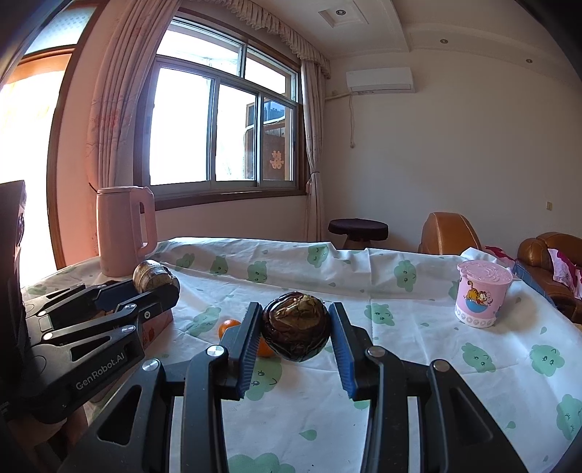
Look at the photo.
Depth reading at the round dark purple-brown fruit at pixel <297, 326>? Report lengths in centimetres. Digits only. 10.2
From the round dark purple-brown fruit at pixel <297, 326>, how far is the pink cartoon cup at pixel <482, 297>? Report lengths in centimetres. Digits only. 30.4
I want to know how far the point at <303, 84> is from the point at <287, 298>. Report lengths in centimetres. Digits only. 260.0
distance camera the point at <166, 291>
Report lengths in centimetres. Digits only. 14.2
